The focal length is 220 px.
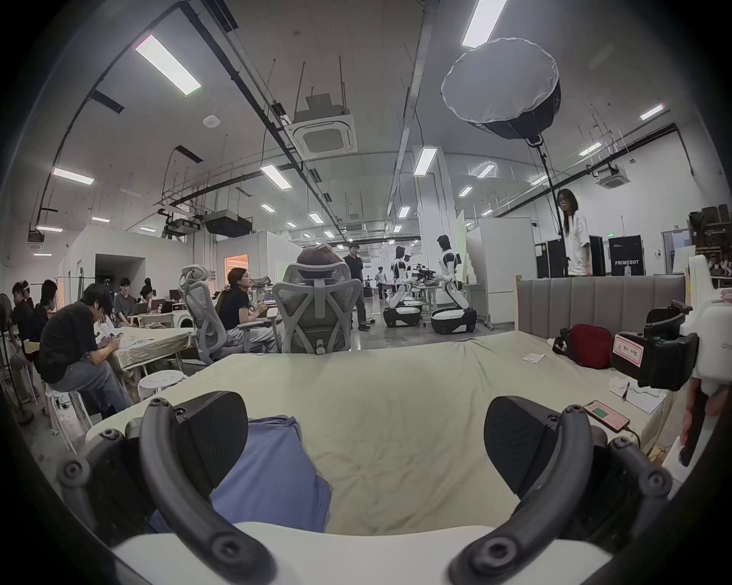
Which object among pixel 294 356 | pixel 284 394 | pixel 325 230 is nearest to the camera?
pixel 284 394

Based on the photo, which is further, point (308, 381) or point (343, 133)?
point (343, 133)

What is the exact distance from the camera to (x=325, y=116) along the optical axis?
7.936 feet

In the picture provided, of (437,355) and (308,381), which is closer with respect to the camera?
(308,381)

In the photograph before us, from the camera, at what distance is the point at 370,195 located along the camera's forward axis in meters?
7.42

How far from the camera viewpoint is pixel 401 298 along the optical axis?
165.06 inches

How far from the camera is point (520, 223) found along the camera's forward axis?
2.89m

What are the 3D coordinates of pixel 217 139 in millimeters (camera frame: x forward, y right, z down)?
(3820, -3865, -3985)

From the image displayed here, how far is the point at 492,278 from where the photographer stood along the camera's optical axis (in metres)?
3.07

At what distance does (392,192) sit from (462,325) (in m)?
5.41

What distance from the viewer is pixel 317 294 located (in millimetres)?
1126

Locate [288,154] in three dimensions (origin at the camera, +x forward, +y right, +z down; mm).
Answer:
(3540, -1534, -2743)

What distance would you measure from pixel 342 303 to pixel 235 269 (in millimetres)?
1210

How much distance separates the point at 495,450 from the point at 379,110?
576.1 cm

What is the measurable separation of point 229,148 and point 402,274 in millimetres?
5629

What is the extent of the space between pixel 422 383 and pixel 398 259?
11.708 ft

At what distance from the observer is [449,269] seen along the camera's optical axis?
3119 mm

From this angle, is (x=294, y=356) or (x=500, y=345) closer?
(x=500, y=345)

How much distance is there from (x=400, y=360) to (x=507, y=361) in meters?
0.53

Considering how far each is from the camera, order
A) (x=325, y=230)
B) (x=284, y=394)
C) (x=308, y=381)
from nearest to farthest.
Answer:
(x=284, y=394) → (x=308, y=381) → (x=325, y=230)

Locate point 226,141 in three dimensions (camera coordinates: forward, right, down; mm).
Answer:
(3958, -3649, -3968)

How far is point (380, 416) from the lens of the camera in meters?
0.58

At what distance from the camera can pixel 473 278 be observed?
3.58 m
